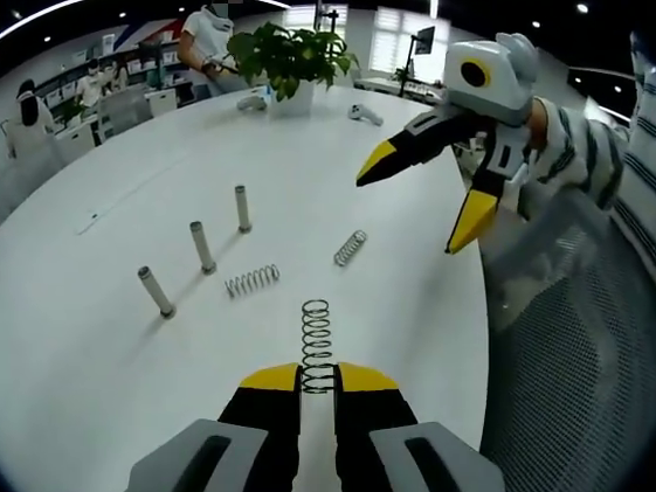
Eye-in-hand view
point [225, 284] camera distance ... 0.224 m
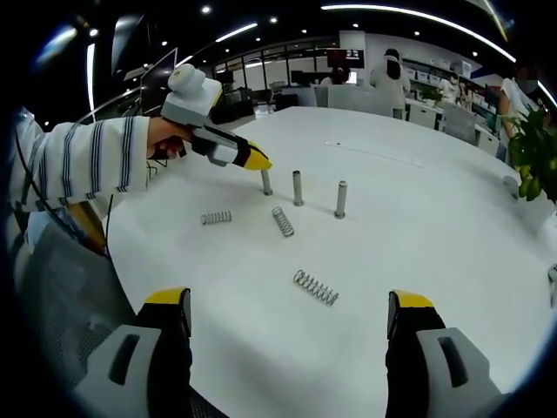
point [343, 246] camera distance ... 0.230 m
